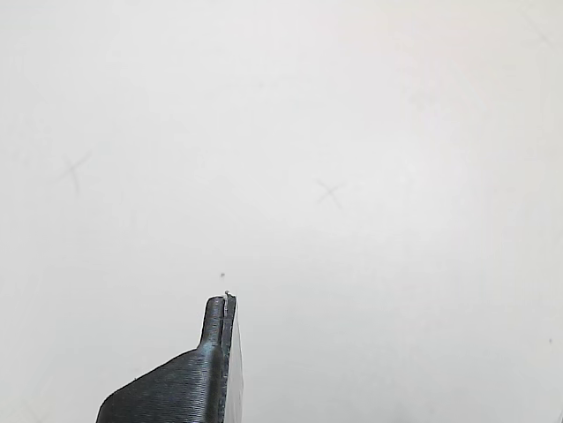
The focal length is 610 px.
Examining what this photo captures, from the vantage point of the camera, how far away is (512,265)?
0.228 metres

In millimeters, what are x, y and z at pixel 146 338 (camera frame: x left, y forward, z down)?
(49, 212, 46)

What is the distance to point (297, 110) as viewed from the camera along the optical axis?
25.1cm

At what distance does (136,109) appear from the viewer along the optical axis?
0.248 meters

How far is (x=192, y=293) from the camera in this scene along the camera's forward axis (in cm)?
21.9

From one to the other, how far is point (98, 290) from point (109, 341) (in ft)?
0.065

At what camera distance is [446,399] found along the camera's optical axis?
0.680 feet

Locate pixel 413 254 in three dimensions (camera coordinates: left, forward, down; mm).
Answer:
(-50, 229, 17)

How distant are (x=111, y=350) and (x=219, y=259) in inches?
2.11

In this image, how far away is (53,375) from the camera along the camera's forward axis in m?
0.204

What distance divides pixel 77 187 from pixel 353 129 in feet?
0.380

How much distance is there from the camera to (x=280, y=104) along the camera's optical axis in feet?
0.826

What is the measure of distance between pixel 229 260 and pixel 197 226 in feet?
0.061

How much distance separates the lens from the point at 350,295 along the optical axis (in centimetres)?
22.2

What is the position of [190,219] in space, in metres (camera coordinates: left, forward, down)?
(0.035, 0.230, 0.003)

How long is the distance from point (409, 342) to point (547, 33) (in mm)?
181

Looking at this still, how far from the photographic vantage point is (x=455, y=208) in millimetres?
237

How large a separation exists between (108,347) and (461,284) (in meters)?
0.136
